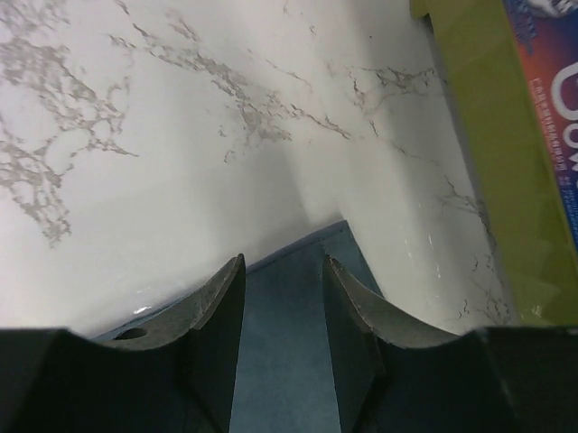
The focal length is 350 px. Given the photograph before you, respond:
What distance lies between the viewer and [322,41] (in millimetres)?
168

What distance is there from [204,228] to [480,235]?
0.448 feet

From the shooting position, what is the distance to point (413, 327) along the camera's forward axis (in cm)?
7.7

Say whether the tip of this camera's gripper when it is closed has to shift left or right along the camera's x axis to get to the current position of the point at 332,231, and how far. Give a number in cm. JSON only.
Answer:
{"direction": "right", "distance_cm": 2.4}

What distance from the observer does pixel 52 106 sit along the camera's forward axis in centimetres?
15.9

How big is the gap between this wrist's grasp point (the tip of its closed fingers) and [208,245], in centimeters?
4.0

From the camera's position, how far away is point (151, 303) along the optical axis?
6.47 inches

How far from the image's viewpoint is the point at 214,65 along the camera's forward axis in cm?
16.4

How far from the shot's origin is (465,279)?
0.579ft

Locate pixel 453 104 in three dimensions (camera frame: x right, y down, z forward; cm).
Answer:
(8.2, -5.6, 17.3)

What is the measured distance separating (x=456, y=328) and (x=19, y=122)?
0.230 meters

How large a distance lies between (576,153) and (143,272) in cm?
16.7

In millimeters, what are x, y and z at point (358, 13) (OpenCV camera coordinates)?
(35, -98, 169)

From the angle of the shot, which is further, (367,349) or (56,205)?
(56,205)

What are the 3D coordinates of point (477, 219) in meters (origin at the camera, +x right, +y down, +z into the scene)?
(0.095, 0.001, 0.176)

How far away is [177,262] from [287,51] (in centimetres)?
11.2

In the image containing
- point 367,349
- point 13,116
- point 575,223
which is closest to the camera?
point 367,349

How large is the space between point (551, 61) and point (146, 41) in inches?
6.17

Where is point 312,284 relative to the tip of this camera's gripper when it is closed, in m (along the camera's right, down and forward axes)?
(0.014, 0.011, 0.020)

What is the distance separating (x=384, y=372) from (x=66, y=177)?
16.2cm

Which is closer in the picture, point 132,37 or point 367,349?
point 367,349

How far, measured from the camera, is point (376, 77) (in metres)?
0.170

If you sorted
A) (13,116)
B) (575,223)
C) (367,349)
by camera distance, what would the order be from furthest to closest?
(13,116), (575,223), (367,349)

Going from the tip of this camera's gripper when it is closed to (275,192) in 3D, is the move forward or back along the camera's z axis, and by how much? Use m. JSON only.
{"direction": "forward", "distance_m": 0.019}

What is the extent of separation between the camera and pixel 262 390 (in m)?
0.169

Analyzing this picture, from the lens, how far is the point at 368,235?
17.2 centimetres
